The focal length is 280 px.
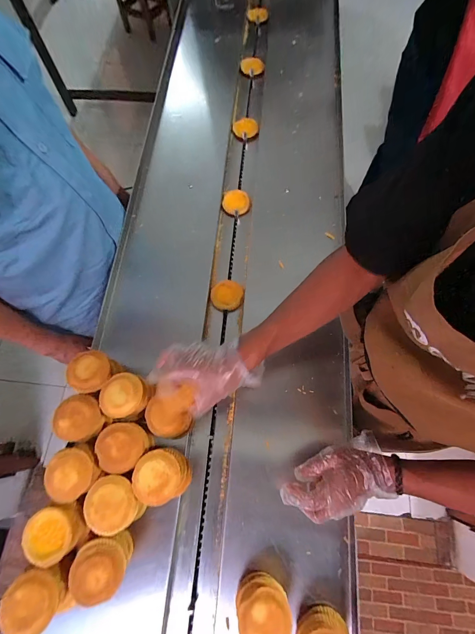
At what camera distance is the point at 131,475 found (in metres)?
0.415

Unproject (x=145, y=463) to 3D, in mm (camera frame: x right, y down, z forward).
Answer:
(-138, 222, 407)

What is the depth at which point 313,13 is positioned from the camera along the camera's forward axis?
1.109 metres

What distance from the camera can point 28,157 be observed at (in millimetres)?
423

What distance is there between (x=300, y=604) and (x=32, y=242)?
2.373ft

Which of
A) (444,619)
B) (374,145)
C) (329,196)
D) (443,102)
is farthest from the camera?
(374,145)

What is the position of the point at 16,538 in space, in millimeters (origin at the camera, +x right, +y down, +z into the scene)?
(-985, 992, 1188)

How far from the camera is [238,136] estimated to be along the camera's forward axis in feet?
2.636

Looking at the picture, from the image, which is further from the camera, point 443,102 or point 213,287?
point 443,102

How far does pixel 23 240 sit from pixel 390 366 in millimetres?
583

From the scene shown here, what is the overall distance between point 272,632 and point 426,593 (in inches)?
53.05

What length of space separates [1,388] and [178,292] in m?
0.993

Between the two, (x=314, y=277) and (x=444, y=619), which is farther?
(x=444, y=619)

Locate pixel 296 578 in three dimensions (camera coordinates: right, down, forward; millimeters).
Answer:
(95, 421, 423)

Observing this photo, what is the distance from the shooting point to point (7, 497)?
40.39 inches

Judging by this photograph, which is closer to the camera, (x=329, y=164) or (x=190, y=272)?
(x=329, y=164)

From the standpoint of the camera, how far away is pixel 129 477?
1.351 feet

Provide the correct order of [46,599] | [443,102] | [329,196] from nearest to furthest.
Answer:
[46,599], [329,196], [443,102]

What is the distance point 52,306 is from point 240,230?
17.82 inches

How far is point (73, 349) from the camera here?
65.4 cm

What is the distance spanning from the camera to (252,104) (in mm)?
904

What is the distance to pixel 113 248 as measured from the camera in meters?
0.608

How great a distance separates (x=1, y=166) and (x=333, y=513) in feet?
2.212
